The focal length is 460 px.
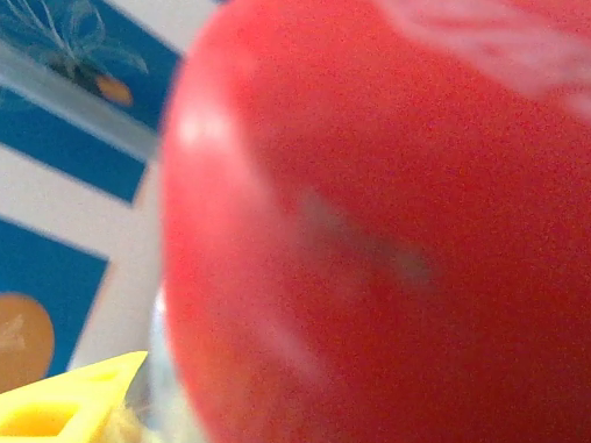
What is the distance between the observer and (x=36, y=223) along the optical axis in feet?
2.471

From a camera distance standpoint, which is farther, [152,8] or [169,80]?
[169,80]

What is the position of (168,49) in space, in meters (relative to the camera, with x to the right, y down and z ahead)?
(-0.184, -0.249, 0.655)

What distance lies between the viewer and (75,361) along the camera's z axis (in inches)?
29.94

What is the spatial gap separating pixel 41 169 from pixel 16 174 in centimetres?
3.9

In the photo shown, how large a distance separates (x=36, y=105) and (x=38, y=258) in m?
0.267

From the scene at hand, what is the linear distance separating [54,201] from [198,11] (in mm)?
424

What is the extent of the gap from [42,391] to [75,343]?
2.575ft

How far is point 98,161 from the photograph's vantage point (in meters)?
0.841

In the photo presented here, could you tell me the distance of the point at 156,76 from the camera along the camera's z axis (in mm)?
718

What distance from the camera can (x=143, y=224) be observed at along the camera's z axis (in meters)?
0.882

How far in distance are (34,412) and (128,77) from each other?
29.73 inches

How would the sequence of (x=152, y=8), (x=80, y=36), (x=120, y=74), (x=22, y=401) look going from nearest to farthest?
(x=22, y=401) → (x=152, y=8) → (x=80, y=36) → (x=120, y=74)

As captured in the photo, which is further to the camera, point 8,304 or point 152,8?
point 8,304

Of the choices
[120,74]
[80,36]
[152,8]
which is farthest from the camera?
[120,74]

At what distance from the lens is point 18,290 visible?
2.363 ft

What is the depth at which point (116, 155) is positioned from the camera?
2.845 feet

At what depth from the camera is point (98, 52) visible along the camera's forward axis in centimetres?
69.6

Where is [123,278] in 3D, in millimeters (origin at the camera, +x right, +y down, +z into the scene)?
(-316, 105, 840)

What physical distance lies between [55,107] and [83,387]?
850mm

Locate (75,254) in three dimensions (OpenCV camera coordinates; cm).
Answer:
(-38.1, 5.6, 78.7)

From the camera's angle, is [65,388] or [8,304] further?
[8,304]

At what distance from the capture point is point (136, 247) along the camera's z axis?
866mm
